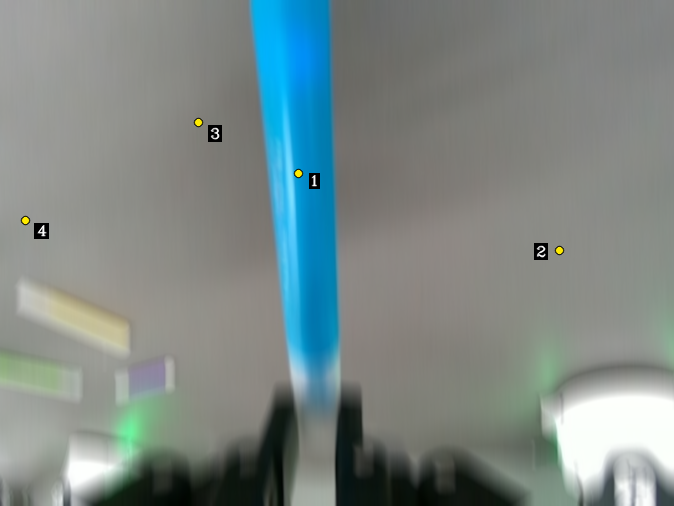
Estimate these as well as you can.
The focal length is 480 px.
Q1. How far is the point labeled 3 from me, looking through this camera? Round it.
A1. Depth: 13 inches.

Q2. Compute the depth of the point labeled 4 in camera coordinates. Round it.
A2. That's 18 inches.

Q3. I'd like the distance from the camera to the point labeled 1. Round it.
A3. The camera is 4 inches from the point labeled 1.

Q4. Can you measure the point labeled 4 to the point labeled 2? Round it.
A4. Best guess: 19 inches.

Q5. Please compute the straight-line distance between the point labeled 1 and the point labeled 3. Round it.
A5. Somewhere around 10 inches.

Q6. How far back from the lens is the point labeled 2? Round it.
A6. Looks like 16 inches.

